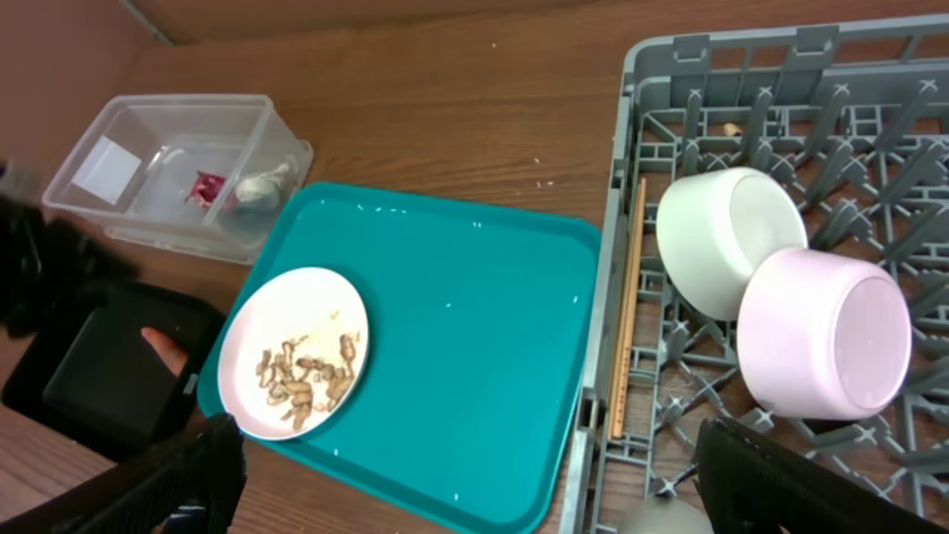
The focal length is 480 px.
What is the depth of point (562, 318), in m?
0.46
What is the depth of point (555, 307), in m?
0.46
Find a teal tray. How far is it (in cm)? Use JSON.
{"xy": [472, 273], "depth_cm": 50.6}
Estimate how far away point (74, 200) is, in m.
0.66
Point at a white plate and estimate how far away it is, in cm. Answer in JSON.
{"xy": [307, 303], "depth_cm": 54.6}
